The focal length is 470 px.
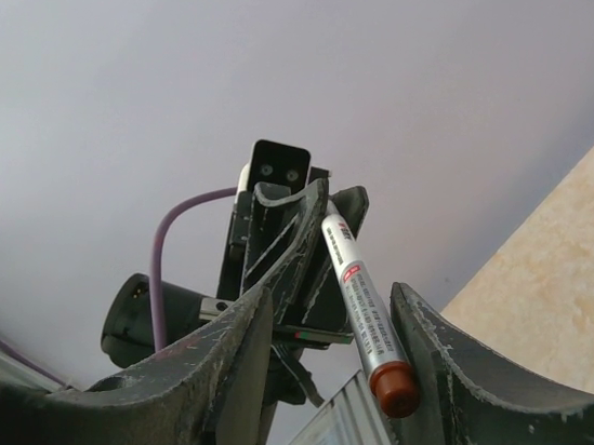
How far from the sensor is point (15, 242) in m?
0.68

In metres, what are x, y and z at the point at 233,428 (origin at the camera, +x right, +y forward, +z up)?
(-0.013, 0.096, -0.042)

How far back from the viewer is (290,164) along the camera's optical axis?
334 mm

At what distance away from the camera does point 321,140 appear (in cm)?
67.5

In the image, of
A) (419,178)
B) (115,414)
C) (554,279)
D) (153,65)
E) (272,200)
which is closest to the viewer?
(115,414)

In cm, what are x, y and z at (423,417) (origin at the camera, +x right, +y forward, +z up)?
(2.6, 9.2, -4.0)

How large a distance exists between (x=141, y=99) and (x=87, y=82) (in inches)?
2.69

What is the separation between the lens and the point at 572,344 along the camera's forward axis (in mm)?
480

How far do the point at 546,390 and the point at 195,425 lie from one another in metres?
0.05

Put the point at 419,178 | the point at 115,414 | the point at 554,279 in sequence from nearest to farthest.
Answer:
1. the point at 115,414
2. the point at 554,279
3. the point at 419,178

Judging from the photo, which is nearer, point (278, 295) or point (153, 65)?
point (278, 295)

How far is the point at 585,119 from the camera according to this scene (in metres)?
0.69

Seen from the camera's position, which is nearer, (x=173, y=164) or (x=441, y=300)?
(x=173, y=164)

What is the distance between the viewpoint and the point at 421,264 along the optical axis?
2.415ft

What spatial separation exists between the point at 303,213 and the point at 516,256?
545 millimetres

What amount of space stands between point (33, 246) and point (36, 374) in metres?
0.19

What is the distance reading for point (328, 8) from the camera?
629 mm

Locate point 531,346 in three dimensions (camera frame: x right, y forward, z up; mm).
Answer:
(278, 524, -147)

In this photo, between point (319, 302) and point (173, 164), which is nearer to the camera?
point (319, 302)

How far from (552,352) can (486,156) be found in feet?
1.06

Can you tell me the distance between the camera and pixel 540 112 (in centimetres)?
68.7

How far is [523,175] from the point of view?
711mm

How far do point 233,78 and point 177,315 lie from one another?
1.371ft
